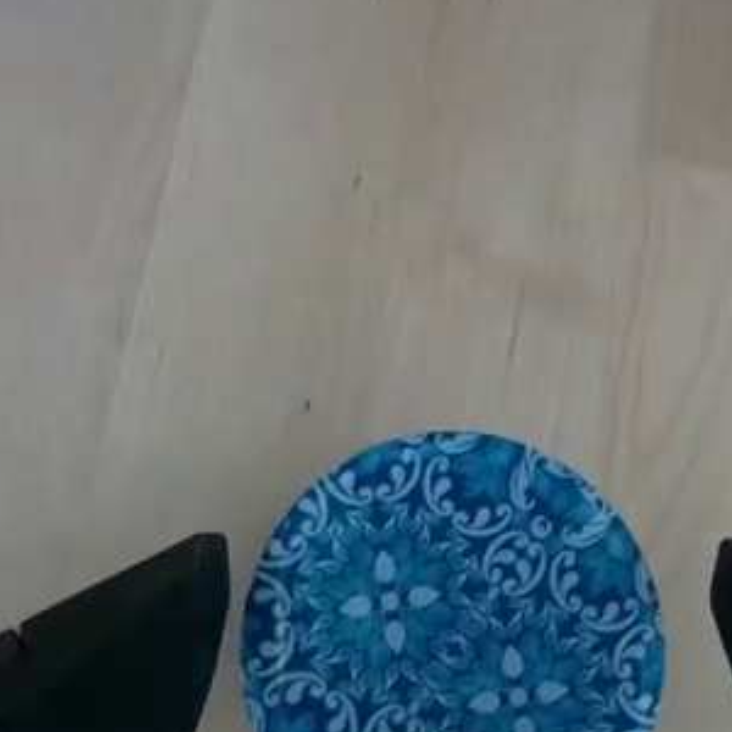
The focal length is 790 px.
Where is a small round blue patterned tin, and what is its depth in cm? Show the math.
Location: (455, 623)
Edges: (242, 647), (664, 647)
Size in the image = 664 − 242 = 422 px
Real size ≈ 6.1 cm
Depth = focal length × real size ÷ size in the image = 790 × 6.1 ÷ 422 = 11.4 cm
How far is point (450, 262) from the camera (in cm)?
16.4
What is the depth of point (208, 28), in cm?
16.4
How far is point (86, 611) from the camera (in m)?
0.079
